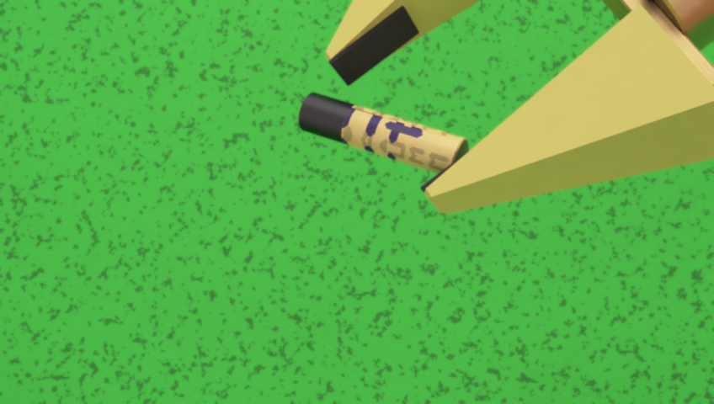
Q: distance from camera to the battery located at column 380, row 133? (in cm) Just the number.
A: 29.7
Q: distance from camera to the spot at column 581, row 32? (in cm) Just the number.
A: 51.4
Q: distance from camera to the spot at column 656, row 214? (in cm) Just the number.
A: 50.4
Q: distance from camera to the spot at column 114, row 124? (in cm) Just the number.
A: 50.9
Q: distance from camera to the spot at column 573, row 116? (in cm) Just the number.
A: 27.3
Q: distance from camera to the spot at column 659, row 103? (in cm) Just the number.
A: 26.4
